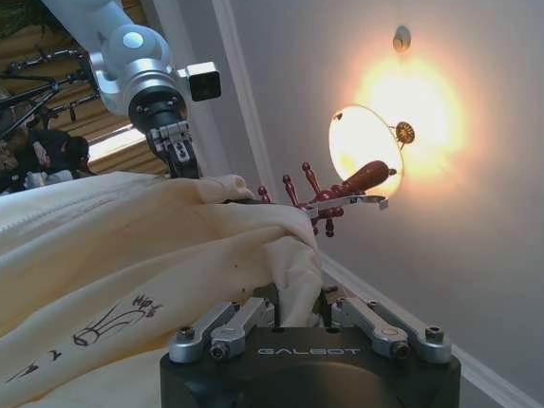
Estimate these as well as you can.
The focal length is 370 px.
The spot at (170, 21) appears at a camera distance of 4.1 m.
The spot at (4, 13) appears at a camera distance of 3.7 m.
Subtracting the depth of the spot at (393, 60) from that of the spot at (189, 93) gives -1.6 m.
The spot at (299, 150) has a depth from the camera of 3.5 m.
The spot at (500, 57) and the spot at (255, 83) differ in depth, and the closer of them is the spot at (500, 57).
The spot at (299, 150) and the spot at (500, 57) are 2.0 m apart.
